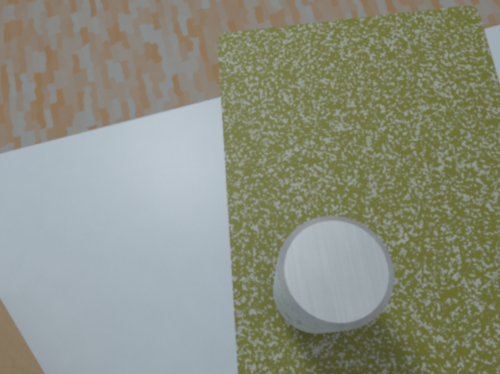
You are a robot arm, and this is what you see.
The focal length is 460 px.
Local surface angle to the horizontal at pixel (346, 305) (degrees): 0 deg
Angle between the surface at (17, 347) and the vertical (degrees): 0 deg
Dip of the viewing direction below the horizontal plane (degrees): 71 deg
